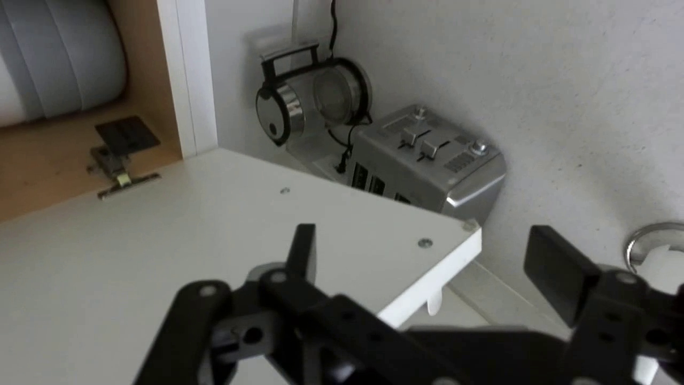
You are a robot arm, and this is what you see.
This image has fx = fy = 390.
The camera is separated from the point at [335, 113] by 91.8 centimetres.
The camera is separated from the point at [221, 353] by 10.9 centimetres.
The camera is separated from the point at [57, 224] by 36.2 centimetres.
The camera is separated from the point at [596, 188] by 64.0 centimetres.
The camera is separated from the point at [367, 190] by 79.3 centimetres.
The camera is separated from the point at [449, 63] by 75.7 centimetres.
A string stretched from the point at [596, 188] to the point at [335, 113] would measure 54.5 centimetres.
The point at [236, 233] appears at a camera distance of 31.4 centimetres.
